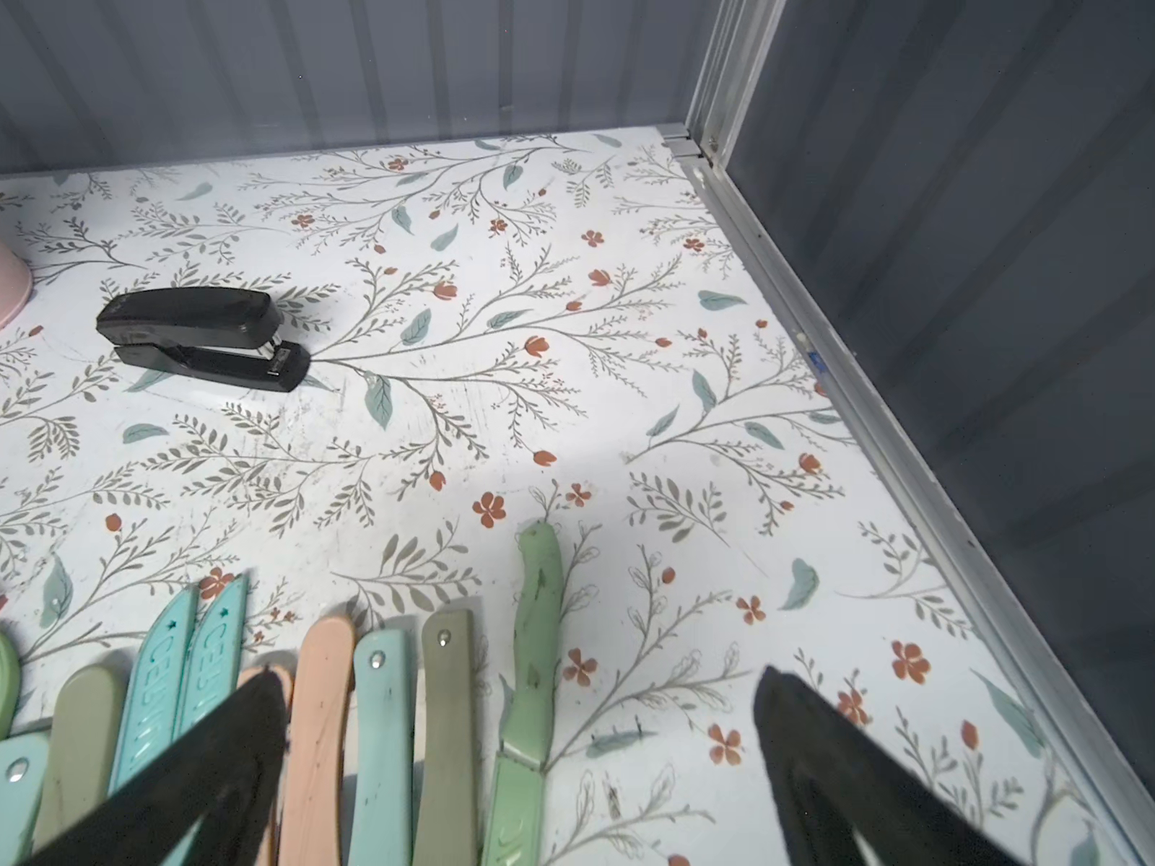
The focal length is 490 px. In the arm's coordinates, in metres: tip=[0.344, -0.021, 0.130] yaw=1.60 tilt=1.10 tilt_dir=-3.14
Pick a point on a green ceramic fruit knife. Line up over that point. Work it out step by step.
Green ceramic fruit knife: pixel (515, 816)
Going straight down, the gripper lands at: (517, 753)
Gap right in the image ≈ -0.001 m
Gap up in the image ≈ -0.018 m
Image right, in the arm's axes = (cos(yaw), sin(yaw)) = (cos(1.60), sin(1.60)) = (-0.029, 1.000)
Image up, in the arm's axes = (-sin(yaw), cos(yaw)) = (-1.000, -0.029)
Move = gap right × image right + gap up × image up = -0.001 × (-0.029, 1.000) + (-0.018) × (-1.000, -0.029) = (0.018, 0.000) m
Goal = tip + move = (0.344, -0.021) + (0.018, 0.000) = (0.362, -0.021) m
Length of the move = √(0.018² + 0.000²) = 0.018 m
Lined up before moving (within 0.02 m)? 0.018 < 0.02, so yes
